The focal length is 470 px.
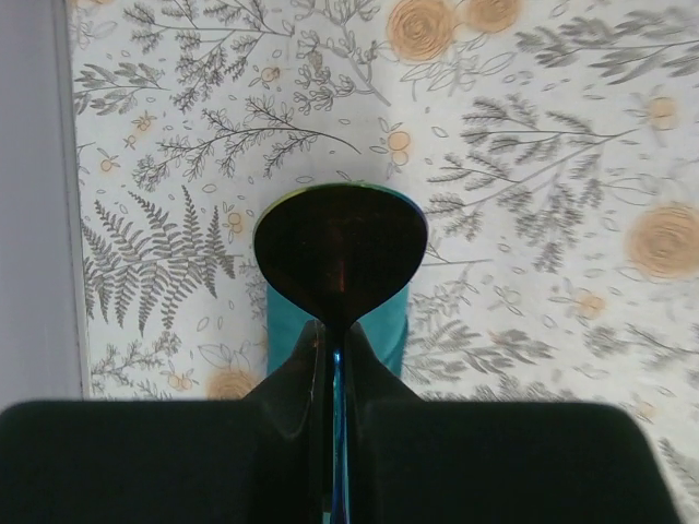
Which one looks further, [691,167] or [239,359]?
[239,359]

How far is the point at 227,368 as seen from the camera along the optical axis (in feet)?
1.047

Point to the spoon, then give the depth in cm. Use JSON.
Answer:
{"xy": [340, 246], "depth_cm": 12.2}

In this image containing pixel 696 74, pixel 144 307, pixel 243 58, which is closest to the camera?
pixel 696 74

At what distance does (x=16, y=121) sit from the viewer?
0.335m

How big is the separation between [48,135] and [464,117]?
0.976 ft

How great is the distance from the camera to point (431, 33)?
0.270 meters

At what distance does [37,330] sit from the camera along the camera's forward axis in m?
0.350

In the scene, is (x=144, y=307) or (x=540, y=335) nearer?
(x=540, y=335)

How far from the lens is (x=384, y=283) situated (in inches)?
4.92

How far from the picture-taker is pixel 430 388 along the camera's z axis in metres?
0.287

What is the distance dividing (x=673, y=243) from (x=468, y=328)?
0.385ft

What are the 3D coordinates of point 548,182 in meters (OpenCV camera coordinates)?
(0.111, -0.044, 0.262)

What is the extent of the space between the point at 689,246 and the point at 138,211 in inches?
13.30

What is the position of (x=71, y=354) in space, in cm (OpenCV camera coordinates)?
(-21.0, 7.0, 34.9)

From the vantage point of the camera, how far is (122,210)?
32.8 cm

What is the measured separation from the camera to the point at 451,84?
27.0 centimetres

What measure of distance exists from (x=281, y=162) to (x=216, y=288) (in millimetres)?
95
